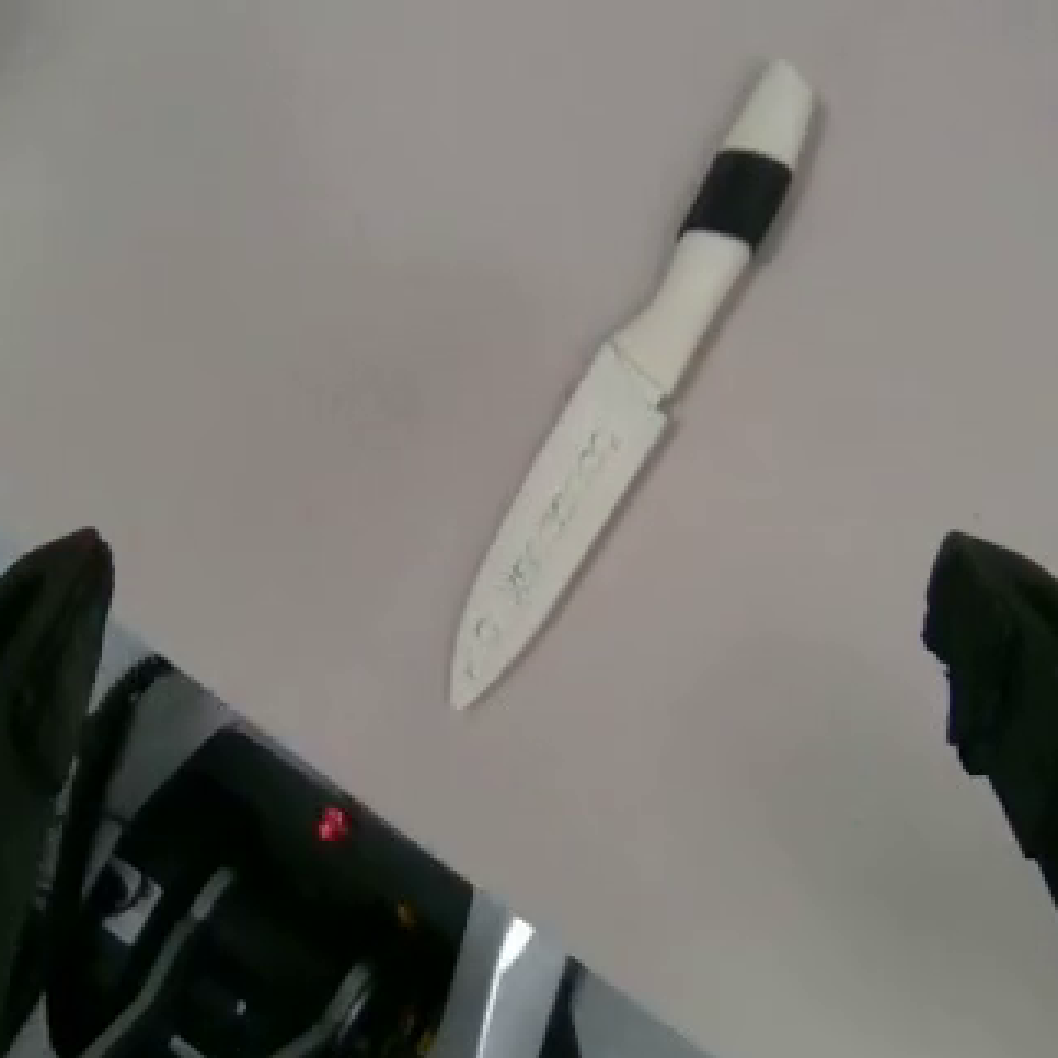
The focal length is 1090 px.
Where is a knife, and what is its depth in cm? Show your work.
Pixel: (612, 422)
Edges: (453, 701), (803, 88)
Apparent size = √((803 - 453)² + (701 - 88)²) = 706 px
Physical size ≈ 19.8 cm
Distance = focal length · physical size / apparent size = 1090 · 19.8 / 706 = 30.6 cm
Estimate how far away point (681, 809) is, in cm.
29.1
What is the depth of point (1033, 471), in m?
0.28
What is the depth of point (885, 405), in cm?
29.2
